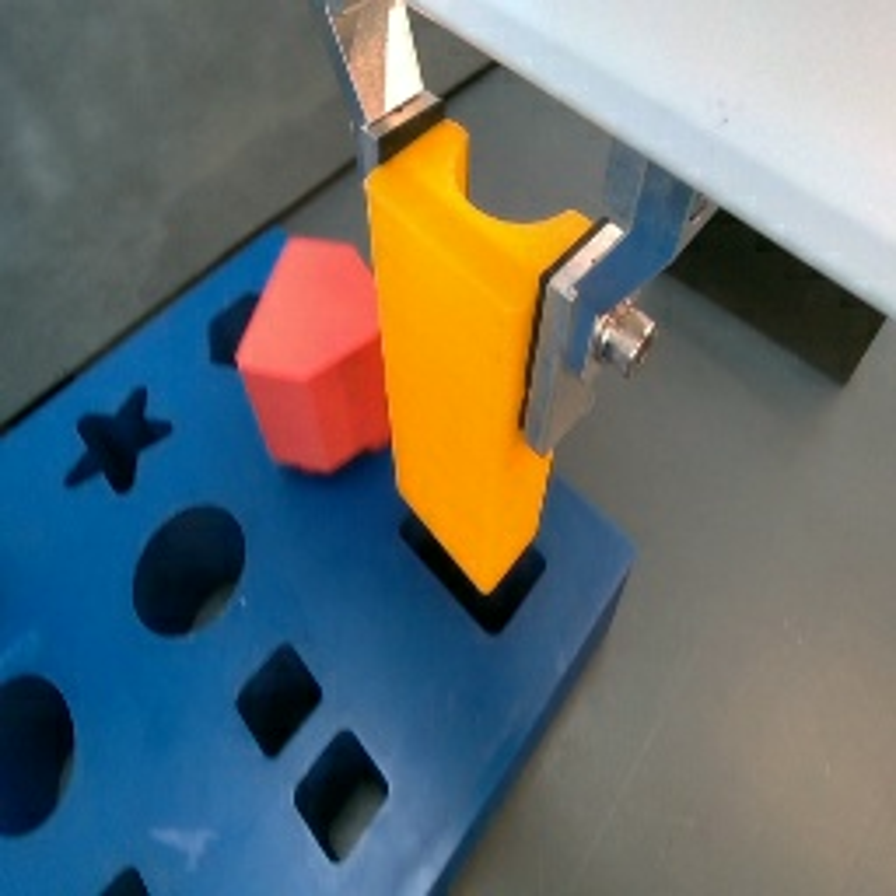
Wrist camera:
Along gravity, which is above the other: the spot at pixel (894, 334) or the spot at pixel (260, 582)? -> The spot at pixel (260, 582).
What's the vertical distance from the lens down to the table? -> About 23.1 cm.
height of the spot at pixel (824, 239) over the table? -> About 19.1 cm.
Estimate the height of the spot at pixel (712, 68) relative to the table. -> About 19.9 cm.
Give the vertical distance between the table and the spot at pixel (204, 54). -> About 7.1 cm.
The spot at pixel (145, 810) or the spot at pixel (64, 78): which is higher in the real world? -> The spot at pixel (64, 78).
